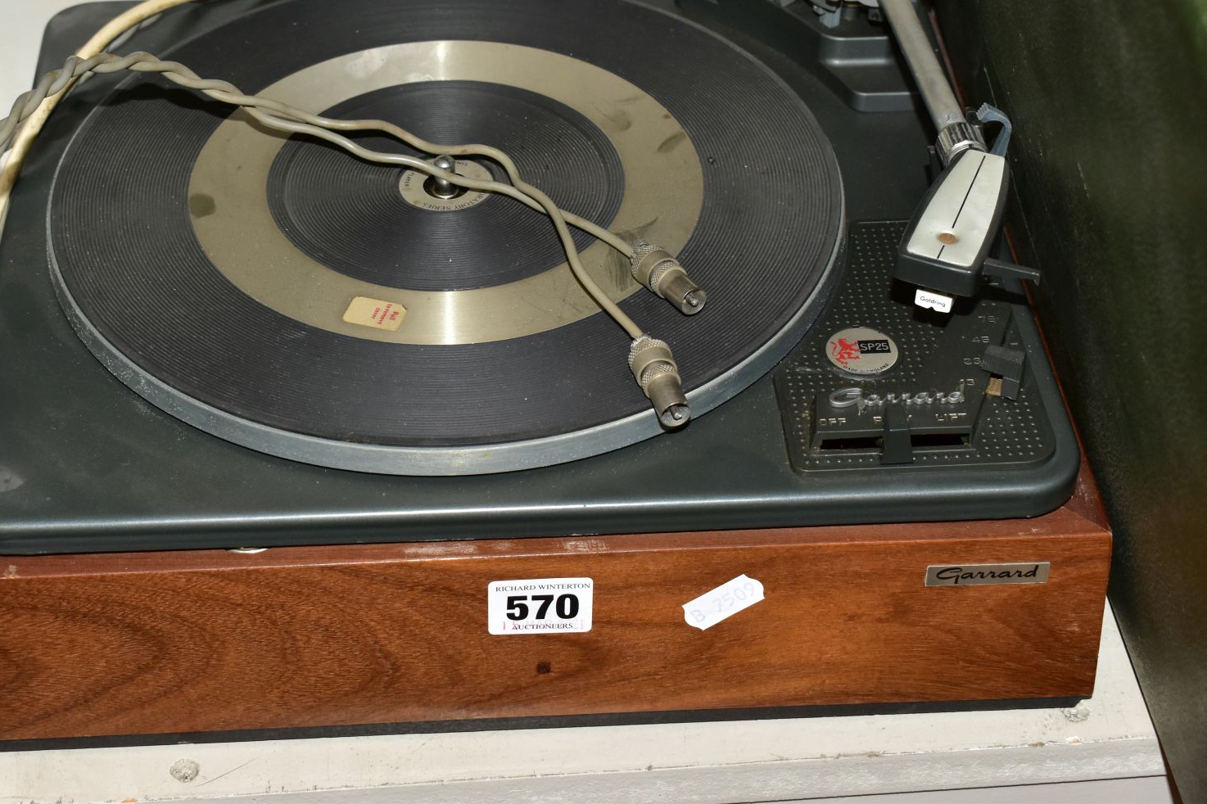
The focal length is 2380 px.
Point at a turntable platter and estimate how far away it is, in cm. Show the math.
Position in the image: (462, 273)
Edge pixels: (55, 261), (838, 190)
Apparent size = sqrt((838 - 55)**2 + (261 - 190)**2) = 786 px
True size ~ 27.2 cm
Depth = focal length * true size / apparent size = 2380 * 27.2 / 786 = 82.4 cm
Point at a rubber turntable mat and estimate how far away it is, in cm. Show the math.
Position in the image: (440, 385)
Edge pixels: (56, 255), (840, 196)
Apparent size = sqrt((840 - 56)**2 + (255 - 196)**2) = 786 px
True size ~ 26.8 cm
Depth = focal length * true size / apparent size = 2380 * 26.8 / 786 = 81.2 cm
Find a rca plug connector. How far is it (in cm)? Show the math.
Position in the image: (659, 380)
Edge pixels: (639, 337), (680, 426)
Apparent size = sqrt((680 - 639)**2 + (426 - 337)**2) = 98 px
True size ~ 3.0 cm
Depth = focal length * true size / apparent size = 2380 * 3.0 / 98 = 72.9 cm
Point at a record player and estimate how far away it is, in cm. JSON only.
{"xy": [484, 330], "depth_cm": 77.9}
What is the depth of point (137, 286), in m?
0.798
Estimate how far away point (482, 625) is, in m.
0.769
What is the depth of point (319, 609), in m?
0.763
